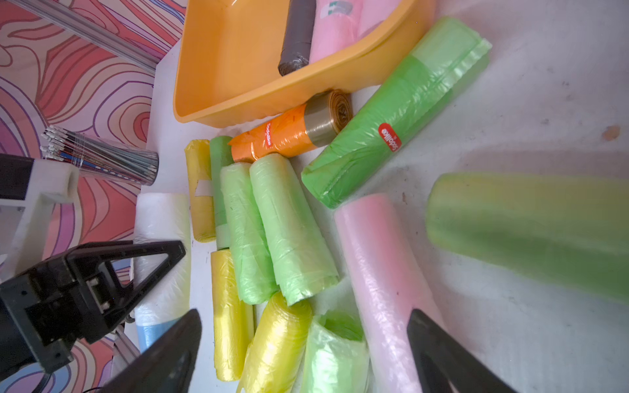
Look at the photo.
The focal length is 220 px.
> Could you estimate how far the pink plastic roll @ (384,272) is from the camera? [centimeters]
14.7 centimeters
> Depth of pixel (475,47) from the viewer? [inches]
5.2 inches
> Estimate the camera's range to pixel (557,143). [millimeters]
135 millimeters
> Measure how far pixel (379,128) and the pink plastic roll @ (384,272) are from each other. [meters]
0.097 meters
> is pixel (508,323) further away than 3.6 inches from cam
yes
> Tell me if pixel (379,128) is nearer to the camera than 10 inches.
yes
